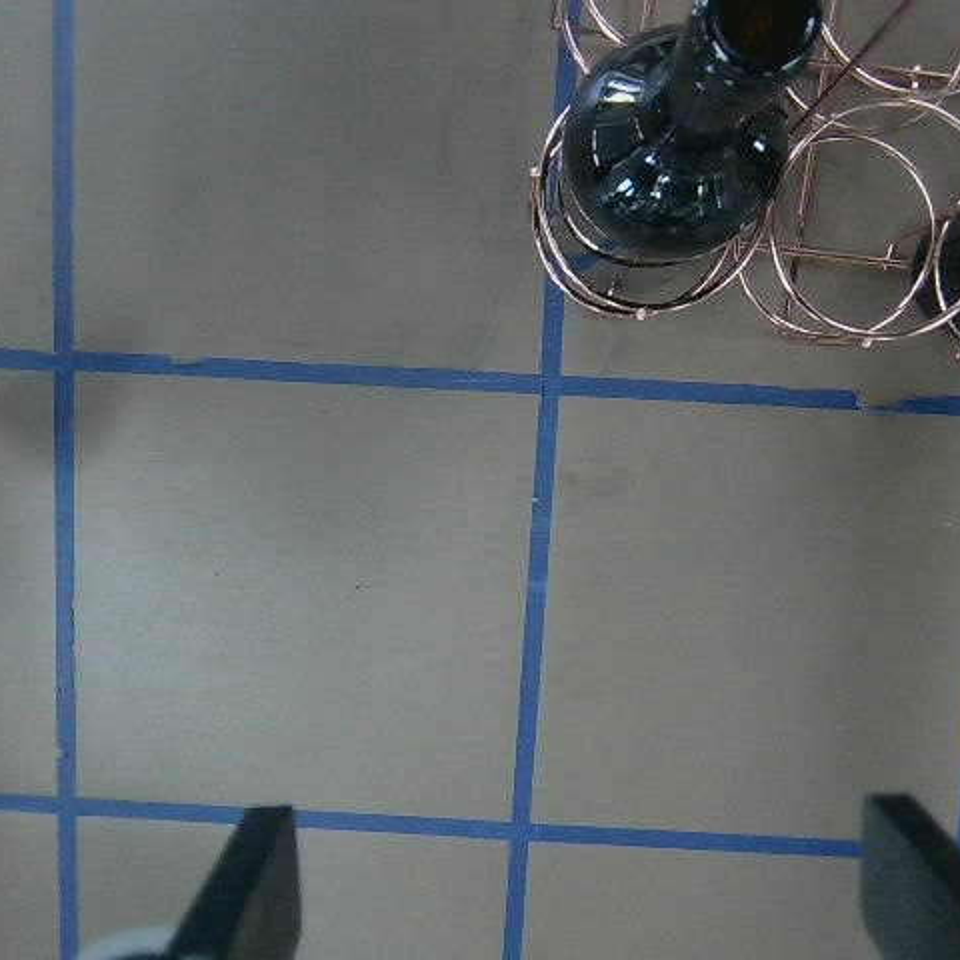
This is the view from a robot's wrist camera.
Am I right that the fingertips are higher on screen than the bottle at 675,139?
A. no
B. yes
A. no
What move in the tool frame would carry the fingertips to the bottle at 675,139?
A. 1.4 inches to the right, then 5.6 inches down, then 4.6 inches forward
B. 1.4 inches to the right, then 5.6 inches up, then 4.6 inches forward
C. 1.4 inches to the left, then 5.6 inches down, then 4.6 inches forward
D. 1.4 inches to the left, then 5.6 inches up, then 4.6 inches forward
B. 1.4 inches to the right, then 5.6 inches up, then 4.6 inches forward
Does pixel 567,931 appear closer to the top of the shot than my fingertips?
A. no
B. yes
A. no
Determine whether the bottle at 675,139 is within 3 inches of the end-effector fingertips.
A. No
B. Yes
A. No
